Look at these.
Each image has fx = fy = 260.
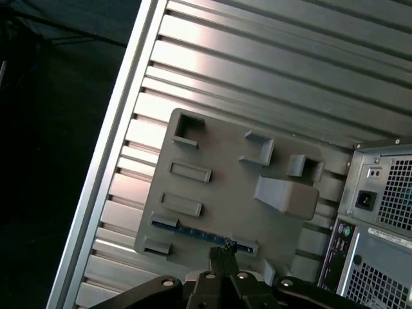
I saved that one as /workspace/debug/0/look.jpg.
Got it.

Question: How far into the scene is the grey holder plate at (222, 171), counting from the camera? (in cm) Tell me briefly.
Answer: 35.4 centimetres, roughly.

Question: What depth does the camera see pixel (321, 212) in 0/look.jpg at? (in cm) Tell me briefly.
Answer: Roughly 36.3 centimetres.

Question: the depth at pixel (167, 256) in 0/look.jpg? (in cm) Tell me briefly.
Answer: Close to 35.0 centimetres.

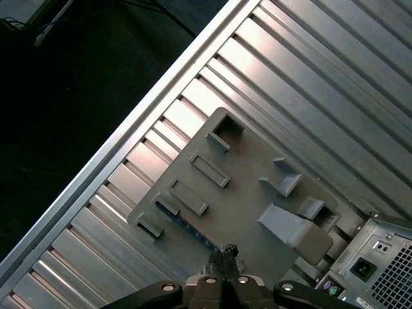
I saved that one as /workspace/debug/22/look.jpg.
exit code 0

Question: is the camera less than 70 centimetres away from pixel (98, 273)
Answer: Yes.

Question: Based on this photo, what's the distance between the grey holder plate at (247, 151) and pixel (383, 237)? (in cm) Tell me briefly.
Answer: It comes to 20.8 centimetres.

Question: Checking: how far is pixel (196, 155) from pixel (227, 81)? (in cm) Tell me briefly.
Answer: approx 11.8 centimetres

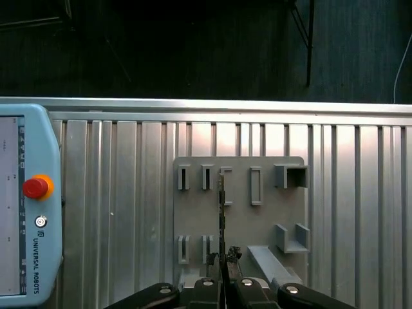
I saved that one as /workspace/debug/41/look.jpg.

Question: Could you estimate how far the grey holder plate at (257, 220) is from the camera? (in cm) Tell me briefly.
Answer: 40.2 centimetres.

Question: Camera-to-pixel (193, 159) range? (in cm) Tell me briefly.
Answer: Its depth is about 40.1 centimetres.

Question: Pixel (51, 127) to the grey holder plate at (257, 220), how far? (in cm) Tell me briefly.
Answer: Approximately 34.2 centimetres.

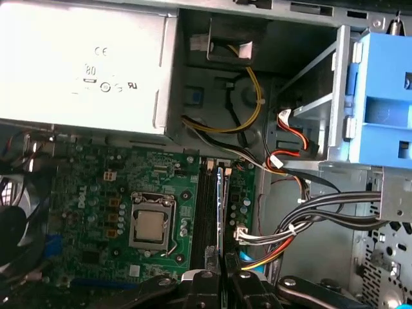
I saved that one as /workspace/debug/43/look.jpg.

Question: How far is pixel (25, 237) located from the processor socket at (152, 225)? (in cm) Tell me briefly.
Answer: The distance is about 12.3 centimetres.

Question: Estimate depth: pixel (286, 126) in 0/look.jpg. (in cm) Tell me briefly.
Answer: About 36.5 centimetres from the camera.

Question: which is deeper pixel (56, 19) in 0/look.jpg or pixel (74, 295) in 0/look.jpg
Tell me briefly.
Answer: Pixel (56, 19) in 0/look.jpg is further.

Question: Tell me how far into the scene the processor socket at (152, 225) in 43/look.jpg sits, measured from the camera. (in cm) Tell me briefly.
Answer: Depth: 29.6 centimetres.

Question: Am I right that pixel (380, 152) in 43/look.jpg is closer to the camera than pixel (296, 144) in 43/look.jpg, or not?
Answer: Yes.

